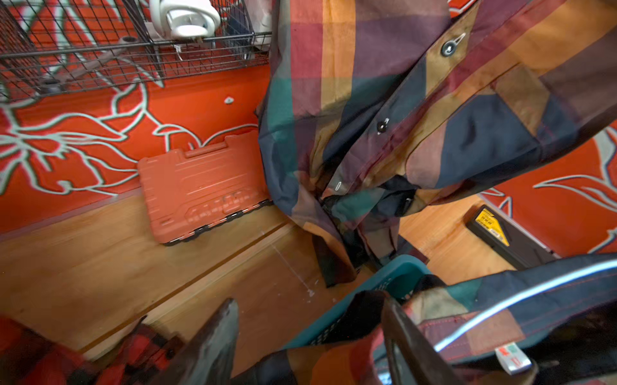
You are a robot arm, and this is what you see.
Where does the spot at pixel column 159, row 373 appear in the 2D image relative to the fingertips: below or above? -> below
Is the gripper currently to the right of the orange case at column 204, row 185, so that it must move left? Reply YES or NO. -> YES
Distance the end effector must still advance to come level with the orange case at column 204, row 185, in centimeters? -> 32.7 centimeters
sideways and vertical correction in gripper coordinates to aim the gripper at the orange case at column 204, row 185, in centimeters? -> left 21.6 centimeters, then down 10.7 centimeters
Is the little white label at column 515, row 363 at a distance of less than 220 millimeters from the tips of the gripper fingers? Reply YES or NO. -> YES
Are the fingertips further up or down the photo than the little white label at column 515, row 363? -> up
